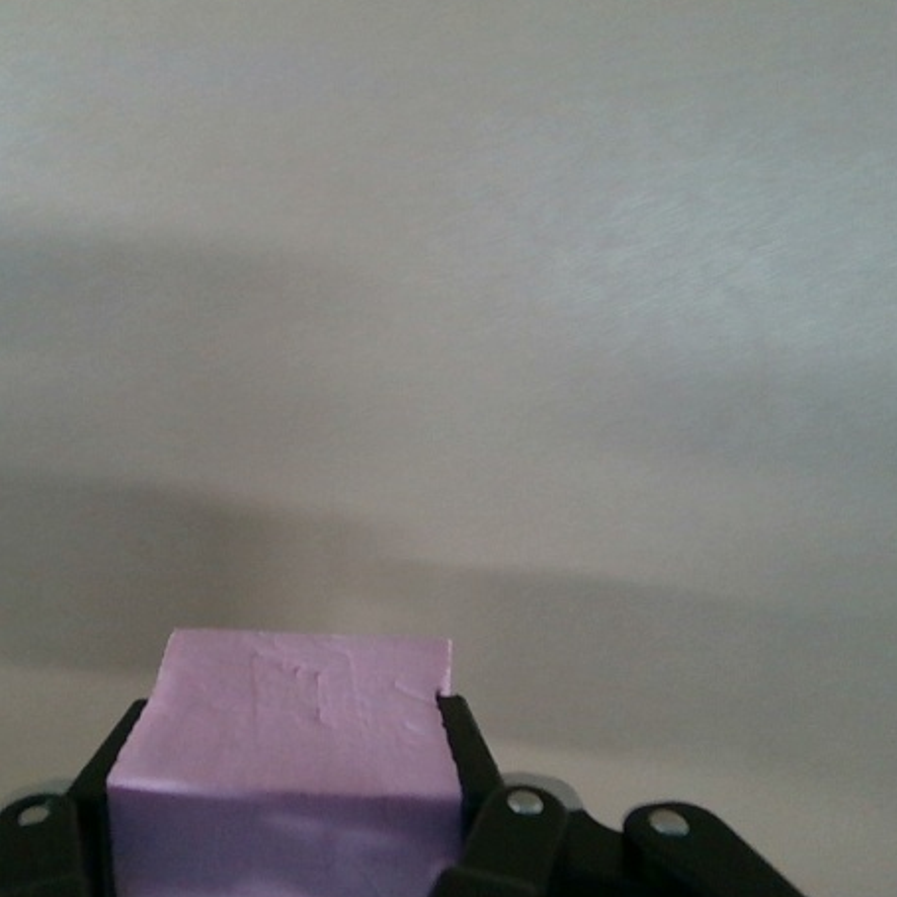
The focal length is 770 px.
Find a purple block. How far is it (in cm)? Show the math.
Location: (287, 789)
Endpoints: (111, 774), (455, 774)
Span in the image = 455 − 111 = 344 px
Actual span ≈ 5.6 cm
Distance from the camera = focal length × actual span ÷ span in the image = 770 × 5.6 ÷ 344 = 12.5 cm
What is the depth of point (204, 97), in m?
0.236
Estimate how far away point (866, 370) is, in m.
0.247
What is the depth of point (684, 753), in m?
0.282
